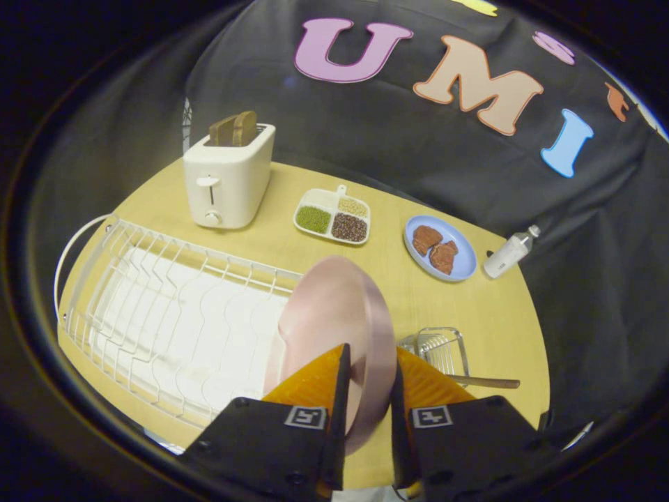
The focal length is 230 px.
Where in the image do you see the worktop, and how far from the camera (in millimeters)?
[492,321], 382 millimeters

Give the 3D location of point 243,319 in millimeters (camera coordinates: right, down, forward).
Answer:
(-128, 104, 282)

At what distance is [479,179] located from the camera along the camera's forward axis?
596mm

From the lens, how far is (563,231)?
556mm

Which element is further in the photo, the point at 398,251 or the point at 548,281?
the point at 548,281

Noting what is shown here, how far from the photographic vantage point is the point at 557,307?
0.543m

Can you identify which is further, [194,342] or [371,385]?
[194,342]

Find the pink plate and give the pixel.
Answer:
(332, 321)

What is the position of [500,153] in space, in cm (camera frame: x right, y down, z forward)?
(49.4, -36.3, 50.9)

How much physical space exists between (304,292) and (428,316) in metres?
0.249

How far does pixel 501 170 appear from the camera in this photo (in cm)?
54.3

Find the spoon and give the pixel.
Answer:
[485,381]

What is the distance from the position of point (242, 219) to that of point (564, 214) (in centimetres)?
102.6

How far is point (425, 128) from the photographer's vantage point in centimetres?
54.4

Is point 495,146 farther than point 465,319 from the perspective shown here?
Yes

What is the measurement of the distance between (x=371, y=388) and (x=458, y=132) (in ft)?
2.395

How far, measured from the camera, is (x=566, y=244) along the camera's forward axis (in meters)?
0.570

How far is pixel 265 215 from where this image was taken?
445mm

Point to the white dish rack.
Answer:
(150,307)

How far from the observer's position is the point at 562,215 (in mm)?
518

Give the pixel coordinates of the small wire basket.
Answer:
(440,348)
